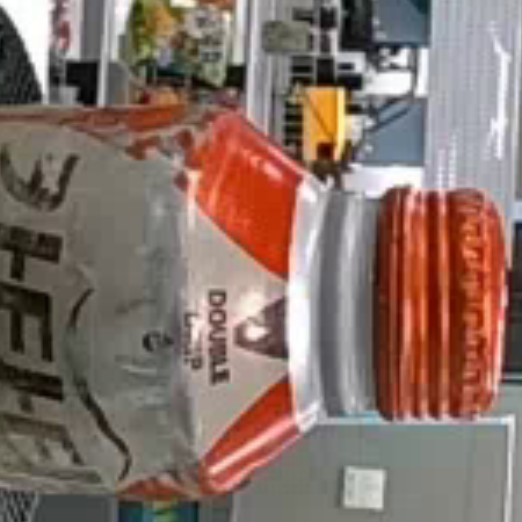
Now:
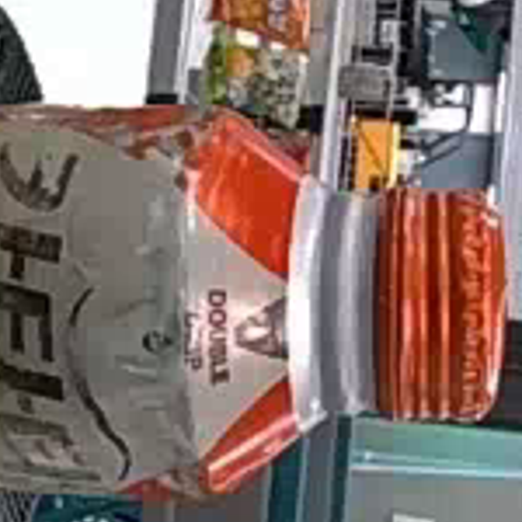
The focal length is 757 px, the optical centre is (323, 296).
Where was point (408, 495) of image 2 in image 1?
[361, 448]
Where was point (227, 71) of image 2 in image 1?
[151, 30]
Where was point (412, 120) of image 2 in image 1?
[358, 84]
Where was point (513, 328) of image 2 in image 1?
hidden
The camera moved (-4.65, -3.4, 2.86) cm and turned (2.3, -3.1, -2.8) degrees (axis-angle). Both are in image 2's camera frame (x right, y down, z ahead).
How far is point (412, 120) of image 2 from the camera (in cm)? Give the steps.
In image 1: (358, 84)
Lens distortion: small
Without the rotation = (358, 84) rotated by (-2.3, 3.1, 2.8) degrees = (408, 119)
Shift in x = 408 − 412 = -4 px, too small to triangulate
Estimated depth ≈ 878.5 cm
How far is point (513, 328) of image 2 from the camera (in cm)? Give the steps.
In image 1: hidden, so can't triangulate
Estimated depth ≈ 154.7 cm
